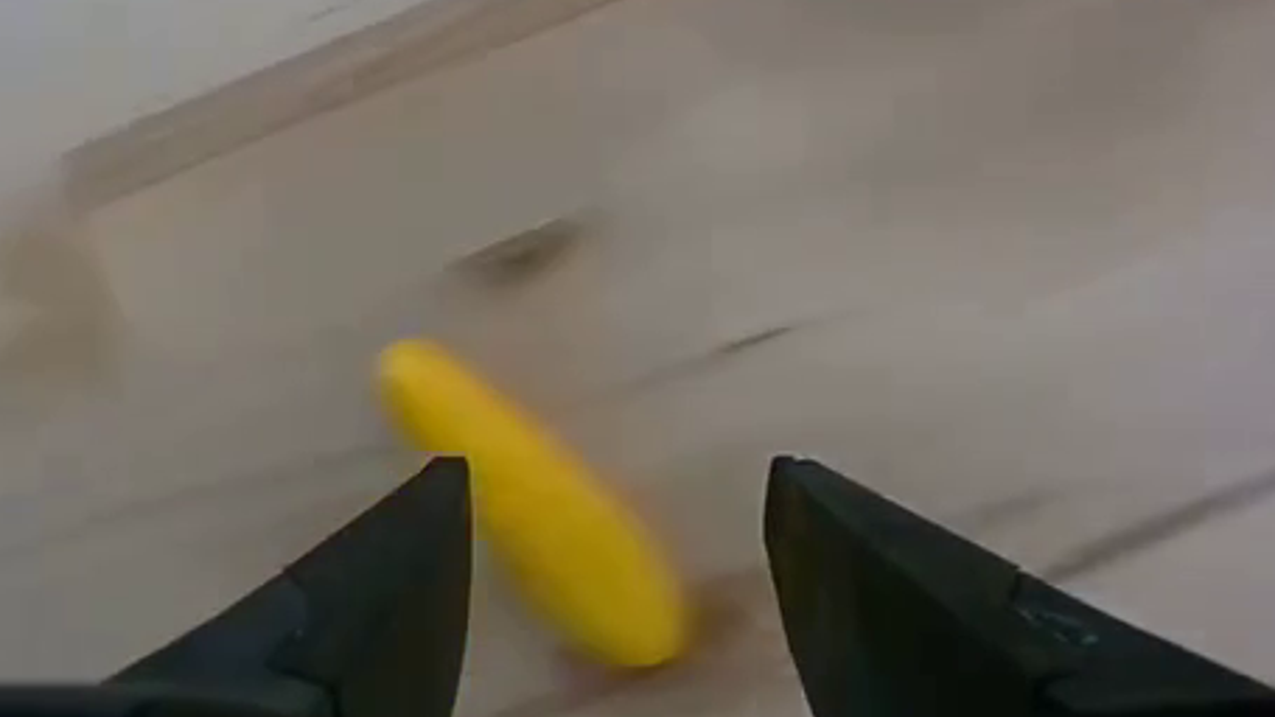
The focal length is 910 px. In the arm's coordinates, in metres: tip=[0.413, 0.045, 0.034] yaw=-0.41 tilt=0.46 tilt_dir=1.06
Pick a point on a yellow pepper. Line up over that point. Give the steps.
Yellow pepper: pixel (539, 511)
Spot straight below the gripper: (594, 481)
Error right in the image ≈ -0.009 m
Error up in the image ≈ -0.004 m
Image right, in the arm's axes = (cos(yaw), sin(yaw)) = (cos(-0.41), sin(-0.41)) = (0.917, -0.399)
Image up, in the arm's axes = (-sin(yaw), cos(yaw)) = (0.399, 0.917)
Move = error right × image right + error up × image up = -0.009 × (0.917, -0.399) + (-0.004) × (0.399, 0.917) = (-0.010, 0.000) m
Goal = tip + move = (0.413, 0.045) + (-0.010, 0.000) = (0.403, 0.045) m
Length of the move = √((-0.010)² + 0.000²) = 0.010 m
Lined up already (within 0.02 m)? 0.010 < 0.02, so yes
